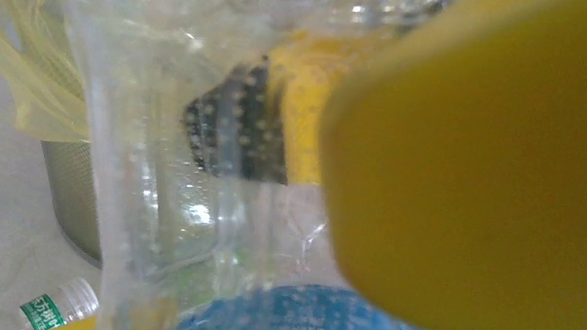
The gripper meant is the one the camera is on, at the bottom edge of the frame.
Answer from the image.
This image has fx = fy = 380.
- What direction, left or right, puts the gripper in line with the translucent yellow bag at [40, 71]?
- left
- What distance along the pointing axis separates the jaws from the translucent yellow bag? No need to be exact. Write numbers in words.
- thirteen centimetres
